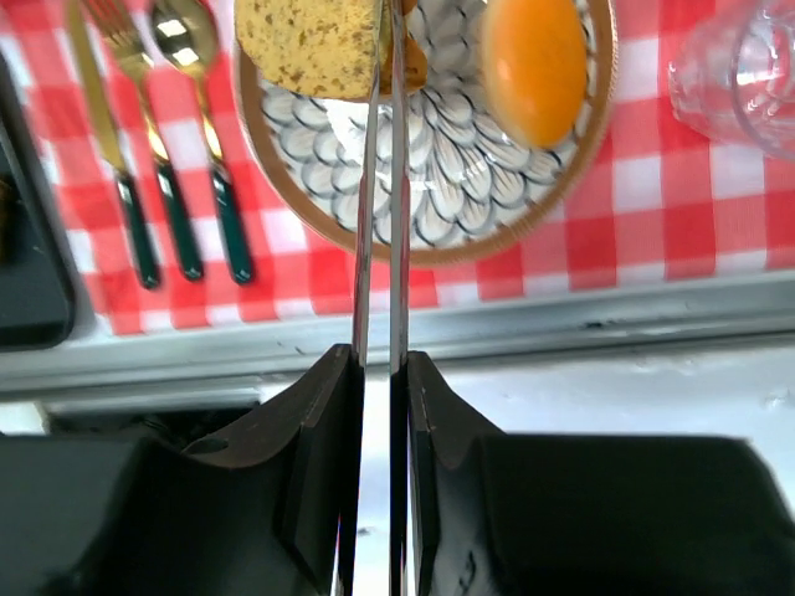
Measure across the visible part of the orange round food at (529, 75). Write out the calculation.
Actual size: about 5.6 cm
Edges: (482, 75), (588, 75)
Apparent size = 588 - 482 = 106 px
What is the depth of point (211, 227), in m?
0.339
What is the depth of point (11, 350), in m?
0.383
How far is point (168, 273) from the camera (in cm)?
35.5
